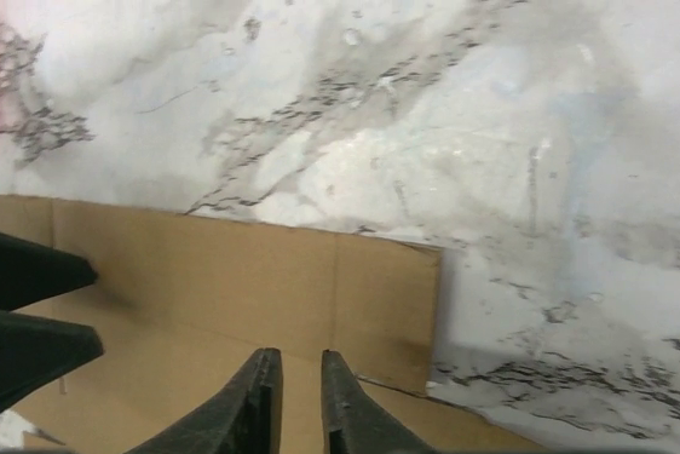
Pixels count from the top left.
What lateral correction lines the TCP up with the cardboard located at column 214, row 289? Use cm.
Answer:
left by 3.7cm
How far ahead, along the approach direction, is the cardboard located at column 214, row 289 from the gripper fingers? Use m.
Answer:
0.056m
